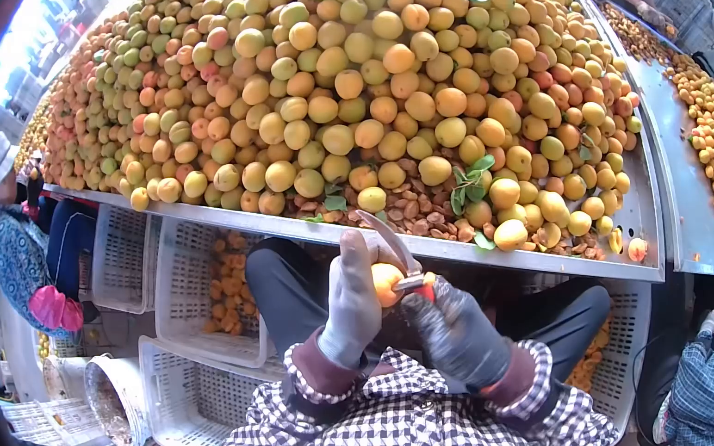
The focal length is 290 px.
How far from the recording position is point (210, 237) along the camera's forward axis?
880 mm

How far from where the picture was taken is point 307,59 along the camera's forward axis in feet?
1.290

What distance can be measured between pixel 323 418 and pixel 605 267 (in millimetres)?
475

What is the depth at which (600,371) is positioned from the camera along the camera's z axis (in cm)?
55.1

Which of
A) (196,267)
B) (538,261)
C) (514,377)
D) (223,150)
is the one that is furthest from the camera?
(196,267)

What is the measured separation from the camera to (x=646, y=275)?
307 millimetres

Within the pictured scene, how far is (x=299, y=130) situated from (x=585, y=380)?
1.042 meters

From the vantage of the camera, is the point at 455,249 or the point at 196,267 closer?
the point at 455,249

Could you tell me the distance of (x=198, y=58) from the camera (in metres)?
0.408

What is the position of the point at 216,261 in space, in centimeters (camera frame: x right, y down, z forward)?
(-47.8, 12.4, 87.4)

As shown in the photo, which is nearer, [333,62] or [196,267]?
[333,62]

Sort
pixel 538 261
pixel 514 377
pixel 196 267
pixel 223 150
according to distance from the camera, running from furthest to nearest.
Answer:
pixel 196 267
pixel 223 150
pixel 538 261
pixel 514 377

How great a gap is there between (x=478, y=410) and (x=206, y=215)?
0.490 meters

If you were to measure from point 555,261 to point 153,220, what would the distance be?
3.245 ft

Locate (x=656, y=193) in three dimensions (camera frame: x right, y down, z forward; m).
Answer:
(0.615, -0.070, 0.336)

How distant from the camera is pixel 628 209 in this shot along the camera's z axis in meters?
0.396

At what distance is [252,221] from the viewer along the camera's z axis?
1.384 feet

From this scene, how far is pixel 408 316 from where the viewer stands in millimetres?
228

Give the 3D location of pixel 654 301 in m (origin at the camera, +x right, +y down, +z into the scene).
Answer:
(0.798, 0.212, 0.420)

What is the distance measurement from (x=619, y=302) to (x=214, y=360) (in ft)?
3.806

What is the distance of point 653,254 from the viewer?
336 mm

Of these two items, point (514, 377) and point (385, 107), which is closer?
point (514, 377)

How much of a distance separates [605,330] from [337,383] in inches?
33.21
